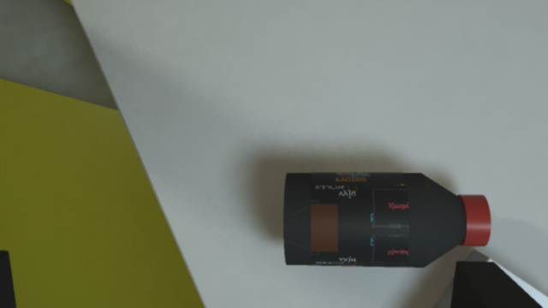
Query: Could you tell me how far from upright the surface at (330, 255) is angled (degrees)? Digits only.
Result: 48
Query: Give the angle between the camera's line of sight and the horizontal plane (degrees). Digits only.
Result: 84
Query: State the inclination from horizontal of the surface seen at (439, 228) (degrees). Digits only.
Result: 34
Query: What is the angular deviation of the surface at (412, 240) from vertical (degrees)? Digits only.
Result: 72
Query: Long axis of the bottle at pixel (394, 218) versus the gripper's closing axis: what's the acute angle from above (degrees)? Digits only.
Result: 1
